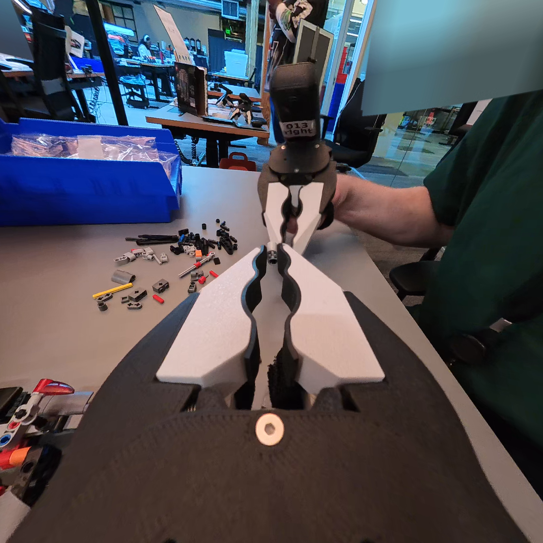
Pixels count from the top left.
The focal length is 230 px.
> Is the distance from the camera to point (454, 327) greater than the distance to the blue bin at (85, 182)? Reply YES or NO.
NO.
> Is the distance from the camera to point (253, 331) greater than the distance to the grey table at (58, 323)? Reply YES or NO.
NO.
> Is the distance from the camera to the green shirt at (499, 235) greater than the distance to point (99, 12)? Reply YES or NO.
NO.
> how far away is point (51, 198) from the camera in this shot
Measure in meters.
Estimated at 0.318 meters.
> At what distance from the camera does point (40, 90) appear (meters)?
Around 1.527 meters.
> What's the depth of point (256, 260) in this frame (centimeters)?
Roughly 11.7 centimeters.
